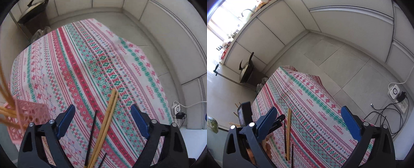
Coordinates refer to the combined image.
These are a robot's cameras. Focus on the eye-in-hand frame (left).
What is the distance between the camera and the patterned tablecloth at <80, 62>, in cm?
17.9
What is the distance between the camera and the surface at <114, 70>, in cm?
19.1
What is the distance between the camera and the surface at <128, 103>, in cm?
17.0
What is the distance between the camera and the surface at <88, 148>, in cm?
13.3
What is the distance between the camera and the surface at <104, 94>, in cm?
17.2
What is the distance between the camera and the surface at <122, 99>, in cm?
17.3
